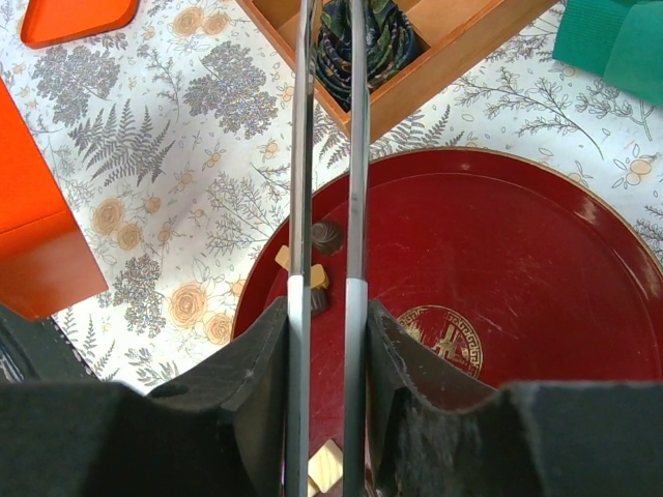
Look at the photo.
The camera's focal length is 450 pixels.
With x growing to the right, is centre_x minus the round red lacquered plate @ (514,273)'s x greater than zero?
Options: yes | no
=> no
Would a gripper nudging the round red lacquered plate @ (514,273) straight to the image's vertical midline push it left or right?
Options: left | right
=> left
